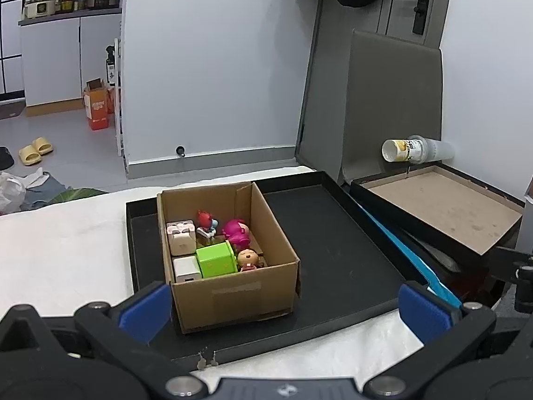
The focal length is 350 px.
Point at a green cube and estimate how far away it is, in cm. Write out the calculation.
Pixel: (216, 260)
Opposite edges: (199, 264), (234, 255)
Span in pixels = √((234 - 199)² + (264 - 255)²) = 36 px
Actual span ≈ 5.2 cm
Distance = focal length · actual span / span in pixels = 350 · 5.2 / 36 = 50.6 cm
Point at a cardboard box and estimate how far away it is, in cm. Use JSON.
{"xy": [262, 293], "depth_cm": 40.7}
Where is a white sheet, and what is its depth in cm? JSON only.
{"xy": [57, 257], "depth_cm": 48.4}
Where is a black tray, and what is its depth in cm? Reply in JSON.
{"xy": [353, 270], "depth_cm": 55.5}
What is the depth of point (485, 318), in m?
0.08
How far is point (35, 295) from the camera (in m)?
0.41
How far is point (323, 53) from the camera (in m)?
1.61
